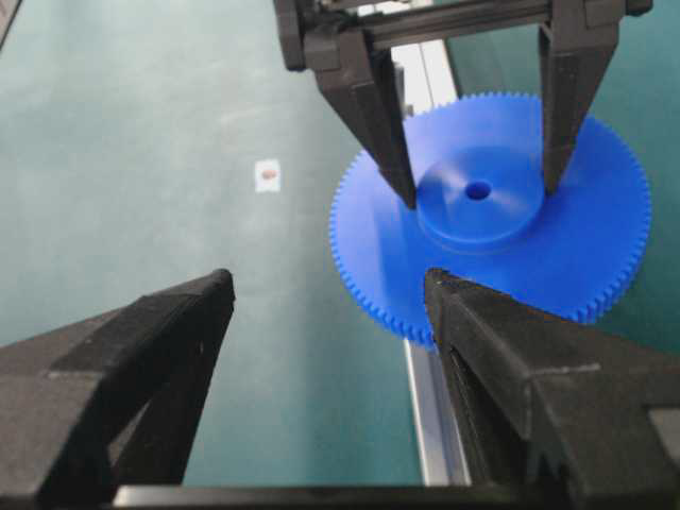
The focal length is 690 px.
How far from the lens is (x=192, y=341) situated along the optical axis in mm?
126

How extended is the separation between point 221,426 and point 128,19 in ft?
1.389

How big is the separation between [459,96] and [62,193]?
298 millimetres

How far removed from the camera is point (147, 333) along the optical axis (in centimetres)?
10.6

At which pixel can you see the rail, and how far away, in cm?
[431, 414], 35.3 cm

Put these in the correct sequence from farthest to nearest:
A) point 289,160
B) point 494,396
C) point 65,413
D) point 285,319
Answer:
1. point 289,160
2. point 285,319
3. point 494,396
4. point 65,413

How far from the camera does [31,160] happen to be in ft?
1.740

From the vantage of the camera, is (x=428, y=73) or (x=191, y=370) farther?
(x=428, y=73)

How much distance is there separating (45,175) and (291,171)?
19.0cm

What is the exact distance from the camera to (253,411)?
0.378 meters

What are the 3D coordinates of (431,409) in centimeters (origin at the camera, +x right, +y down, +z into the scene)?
(4.9, 7.4, 35.4)

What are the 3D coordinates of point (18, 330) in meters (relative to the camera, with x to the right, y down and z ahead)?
(-0.199, 0.041, 0.434)

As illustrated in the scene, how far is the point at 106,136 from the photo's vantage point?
535 millimetres

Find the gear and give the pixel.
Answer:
[500,227]

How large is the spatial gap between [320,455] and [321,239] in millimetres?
143

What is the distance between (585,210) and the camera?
269mm

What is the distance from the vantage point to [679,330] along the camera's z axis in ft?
1.217

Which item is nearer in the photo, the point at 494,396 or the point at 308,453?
the point at 494,396

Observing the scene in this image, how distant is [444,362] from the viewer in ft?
0.458
